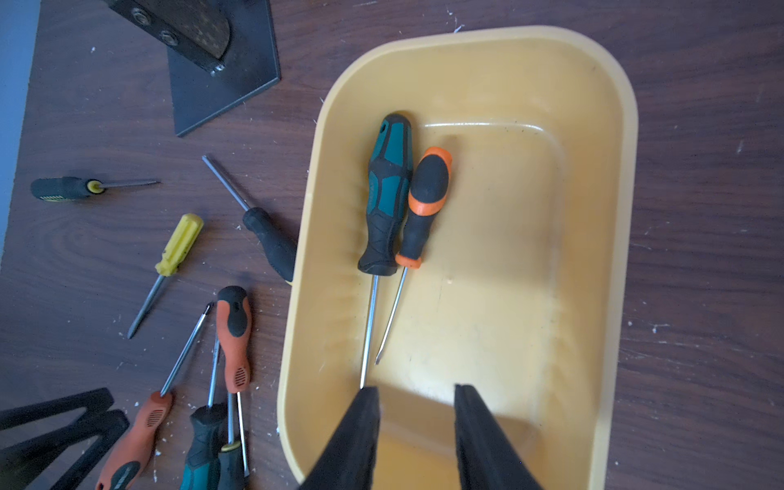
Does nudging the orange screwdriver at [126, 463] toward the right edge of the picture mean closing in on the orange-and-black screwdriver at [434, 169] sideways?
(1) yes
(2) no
1
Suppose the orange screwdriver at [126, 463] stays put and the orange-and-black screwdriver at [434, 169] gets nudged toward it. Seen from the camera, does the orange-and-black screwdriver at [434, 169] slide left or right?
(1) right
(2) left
2
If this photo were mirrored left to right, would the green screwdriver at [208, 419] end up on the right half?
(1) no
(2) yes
2
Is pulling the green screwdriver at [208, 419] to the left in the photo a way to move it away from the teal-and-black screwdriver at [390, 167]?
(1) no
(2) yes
2
